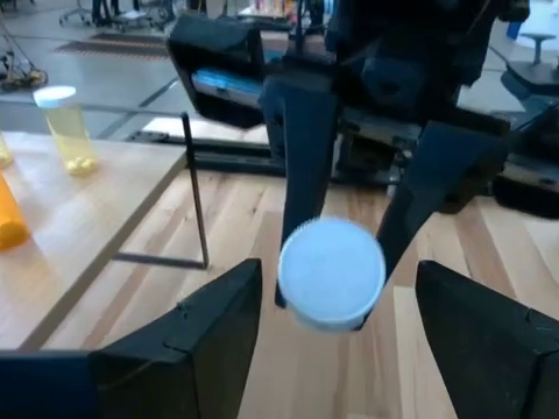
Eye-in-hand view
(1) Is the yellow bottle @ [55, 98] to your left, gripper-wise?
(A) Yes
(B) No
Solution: (A)
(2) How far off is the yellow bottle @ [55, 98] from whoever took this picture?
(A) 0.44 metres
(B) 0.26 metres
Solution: (B)
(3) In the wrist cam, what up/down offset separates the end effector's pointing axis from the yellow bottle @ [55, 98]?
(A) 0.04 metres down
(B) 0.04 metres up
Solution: (B)
